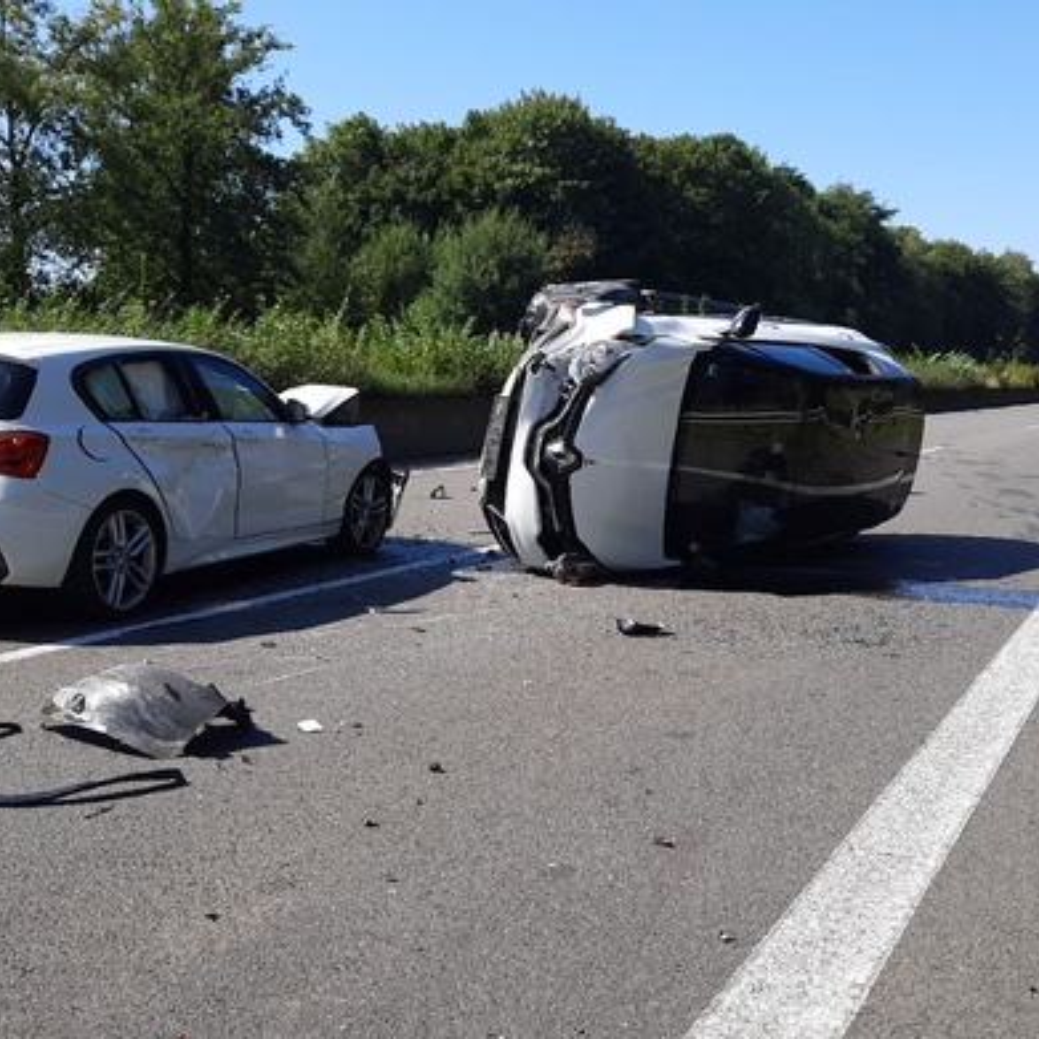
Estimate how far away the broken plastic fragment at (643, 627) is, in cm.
783.6
